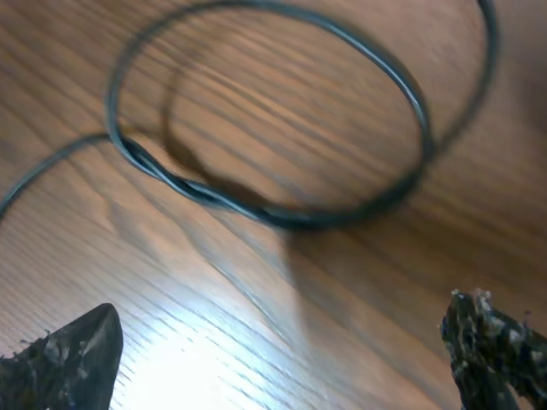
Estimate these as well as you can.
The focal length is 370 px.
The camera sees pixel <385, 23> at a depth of 16.7 centimetres.
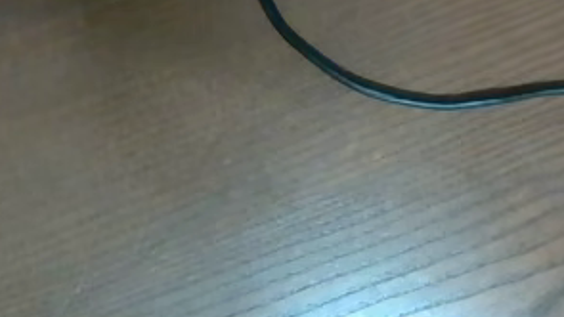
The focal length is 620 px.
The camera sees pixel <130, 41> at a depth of 24.2 centimetres.
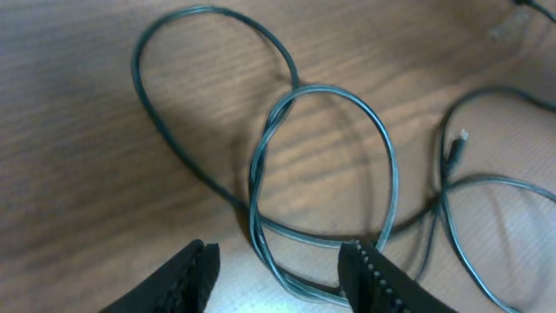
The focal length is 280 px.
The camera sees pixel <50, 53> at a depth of 17.0 centimetres.
